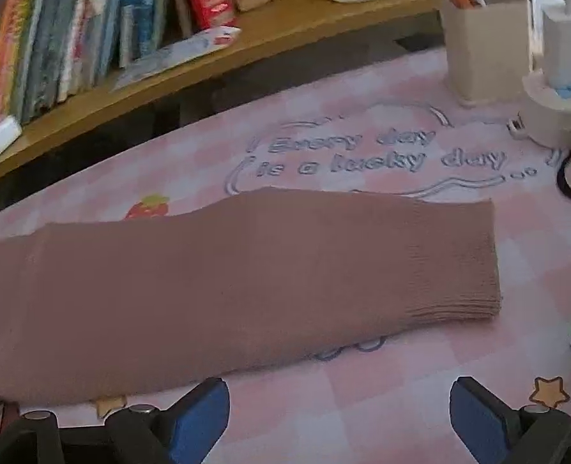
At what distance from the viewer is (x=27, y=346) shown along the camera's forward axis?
0.259m

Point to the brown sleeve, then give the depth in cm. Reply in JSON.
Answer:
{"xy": [237, 288], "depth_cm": 23.4}

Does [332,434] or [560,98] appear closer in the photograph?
[332,434]

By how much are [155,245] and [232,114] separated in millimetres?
154

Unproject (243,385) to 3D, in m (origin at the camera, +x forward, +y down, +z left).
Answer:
(0.203, 0.067, 0.020)

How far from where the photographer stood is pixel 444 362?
181 millimetres

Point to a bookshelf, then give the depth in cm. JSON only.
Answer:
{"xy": [53, 12], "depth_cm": 40.0}

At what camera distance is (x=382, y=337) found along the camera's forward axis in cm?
19.9

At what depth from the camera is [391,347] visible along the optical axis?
0.639ft

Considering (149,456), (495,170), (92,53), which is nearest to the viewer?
(149,456)

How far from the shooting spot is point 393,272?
214 mm

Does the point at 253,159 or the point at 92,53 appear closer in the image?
the point at 253,159

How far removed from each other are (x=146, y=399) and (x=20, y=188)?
506 mm

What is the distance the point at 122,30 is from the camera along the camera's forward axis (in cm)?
43.7

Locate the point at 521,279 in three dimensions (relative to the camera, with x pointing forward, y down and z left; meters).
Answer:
(0.196, 0.020, -0.106)

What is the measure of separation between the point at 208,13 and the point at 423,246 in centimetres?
33.0

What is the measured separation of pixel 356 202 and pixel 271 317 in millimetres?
77

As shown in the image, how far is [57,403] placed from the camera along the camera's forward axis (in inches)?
8.95

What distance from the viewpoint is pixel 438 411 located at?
167 millimetres
